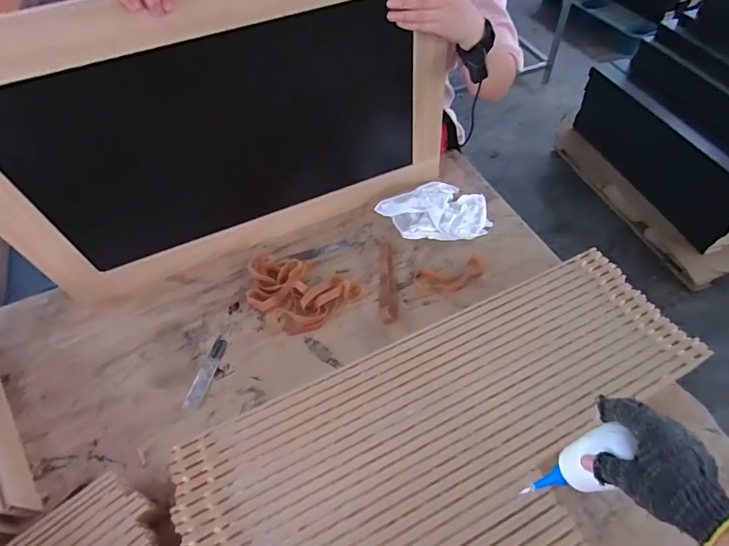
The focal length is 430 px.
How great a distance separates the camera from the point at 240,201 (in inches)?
36.29

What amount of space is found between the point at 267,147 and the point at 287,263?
0.263 m

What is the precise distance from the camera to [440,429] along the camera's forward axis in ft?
2.001

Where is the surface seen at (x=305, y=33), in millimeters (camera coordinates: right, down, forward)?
(-114, -473, 866)

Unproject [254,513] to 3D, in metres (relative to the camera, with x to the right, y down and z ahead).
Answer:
(-0.141, 0.312, 0.575)

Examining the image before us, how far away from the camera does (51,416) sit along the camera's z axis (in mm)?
741

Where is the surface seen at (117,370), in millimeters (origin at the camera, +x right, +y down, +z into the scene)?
(-425, 170, 785)

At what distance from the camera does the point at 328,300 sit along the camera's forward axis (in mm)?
810

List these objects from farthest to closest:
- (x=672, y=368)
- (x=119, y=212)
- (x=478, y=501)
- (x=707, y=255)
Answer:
(x=707, y=255) > (x=119, y=212) > (x=672, y=368) > (x=478, y=501)

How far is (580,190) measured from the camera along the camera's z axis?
214.9 cm

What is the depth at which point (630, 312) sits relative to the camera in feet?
2.245

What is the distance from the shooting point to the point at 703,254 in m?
1.586

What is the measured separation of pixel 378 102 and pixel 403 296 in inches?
18.68

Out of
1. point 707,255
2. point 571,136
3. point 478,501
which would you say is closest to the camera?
point 478,501

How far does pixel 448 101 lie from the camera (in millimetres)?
1005

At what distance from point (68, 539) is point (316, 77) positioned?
0.871m

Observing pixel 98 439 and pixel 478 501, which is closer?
pixel 478 501

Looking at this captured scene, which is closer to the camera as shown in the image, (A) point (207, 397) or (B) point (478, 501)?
(B) point (478, 501)

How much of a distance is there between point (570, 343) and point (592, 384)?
0.236 ft

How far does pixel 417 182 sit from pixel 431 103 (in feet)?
0.603

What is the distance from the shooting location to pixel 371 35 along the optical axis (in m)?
0.919

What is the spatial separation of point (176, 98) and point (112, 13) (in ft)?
0.704
